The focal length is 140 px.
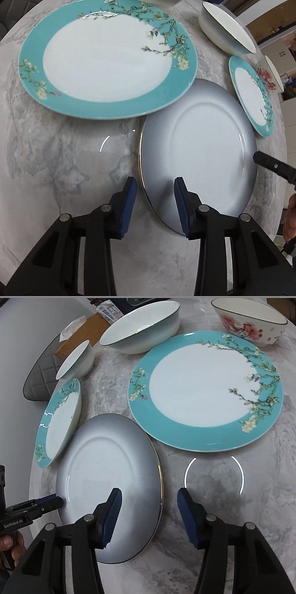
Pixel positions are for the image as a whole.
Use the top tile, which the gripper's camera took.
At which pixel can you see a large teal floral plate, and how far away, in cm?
(105, 57), 13.7 cm

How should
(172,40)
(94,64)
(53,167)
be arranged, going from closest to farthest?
(53,167)
(94,64)
(172,40)

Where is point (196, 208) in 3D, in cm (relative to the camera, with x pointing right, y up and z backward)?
(2.8, -3.6, -7.4)

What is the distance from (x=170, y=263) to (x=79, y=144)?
17.8 cm

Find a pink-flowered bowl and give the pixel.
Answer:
(270,75)

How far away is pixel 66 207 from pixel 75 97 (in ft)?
0.345

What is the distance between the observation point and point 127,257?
0.119 metres

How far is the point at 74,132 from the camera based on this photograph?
0.394 feet

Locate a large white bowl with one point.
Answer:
(223,27)

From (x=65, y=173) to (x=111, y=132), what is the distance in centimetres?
5.9

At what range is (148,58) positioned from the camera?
15.3cm

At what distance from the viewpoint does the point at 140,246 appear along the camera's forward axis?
0.415ft

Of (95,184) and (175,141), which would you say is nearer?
(95,184)

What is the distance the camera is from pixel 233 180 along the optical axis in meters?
0.170

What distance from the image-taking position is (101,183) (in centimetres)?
12.4

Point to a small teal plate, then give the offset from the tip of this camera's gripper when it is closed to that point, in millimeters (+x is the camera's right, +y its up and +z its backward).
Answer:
(251, 95), offset (222, 149, -103)

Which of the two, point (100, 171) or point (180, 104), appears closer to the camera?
point (100, 171)

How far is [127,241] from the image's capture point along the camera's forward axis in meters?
0.123

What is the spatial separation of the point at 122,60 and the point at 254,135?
0.233 metres

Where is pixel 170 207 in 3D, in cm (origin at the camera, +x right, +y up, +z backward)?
(2.3, -6.0, -13.3)

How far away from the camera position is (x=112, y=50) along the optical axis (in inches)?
5.52
